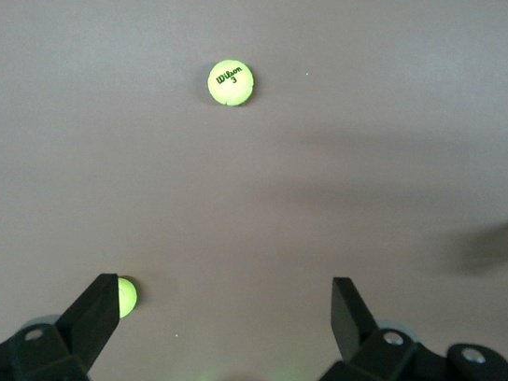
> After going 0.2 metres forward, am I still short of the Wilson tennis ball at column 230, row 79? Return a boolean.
True
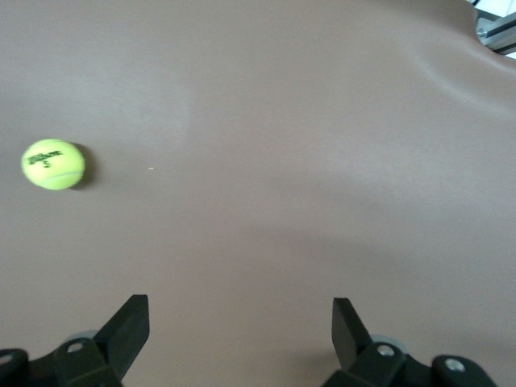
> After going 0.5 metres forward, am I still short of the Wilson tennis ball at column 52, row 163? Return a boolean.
False
